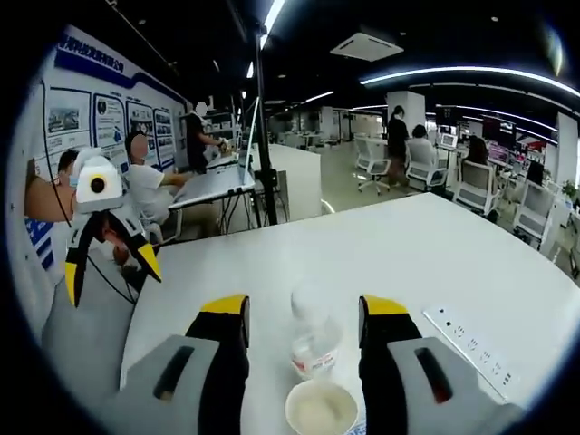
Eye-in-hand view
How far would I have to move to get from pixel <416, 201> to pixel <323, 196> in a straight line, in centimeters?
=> 222 centimetres
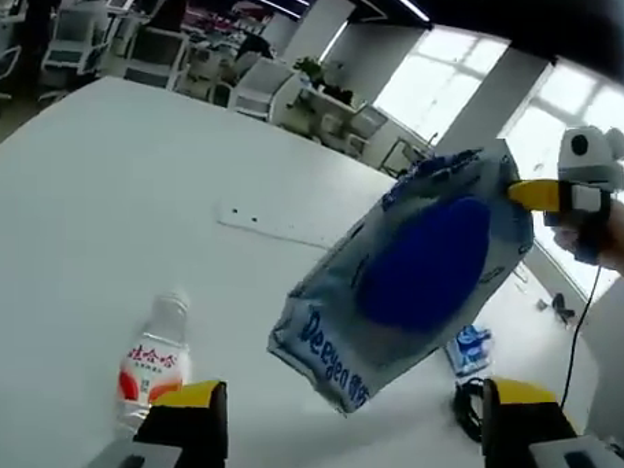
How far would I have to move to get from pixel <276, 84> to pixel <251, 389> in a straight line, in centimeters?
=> 249 centimetres
